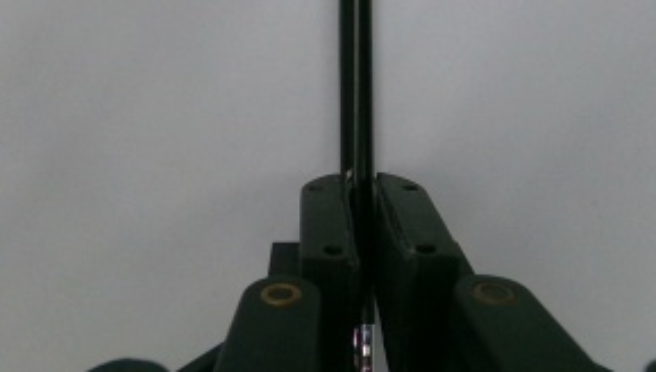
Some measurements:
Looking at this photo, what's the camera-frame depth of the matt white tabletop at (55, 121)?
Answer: The matt white tabletop at (55, 121) sits about 11.4 cm away.
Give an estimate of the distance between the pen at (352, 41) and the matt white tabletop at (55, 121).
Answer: Approximately 7.2 cm.
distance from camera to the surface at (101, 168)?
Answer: About 11.3 cm.
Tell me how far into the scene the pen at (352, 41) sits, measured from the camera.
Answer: Depth: 11.2 cm.
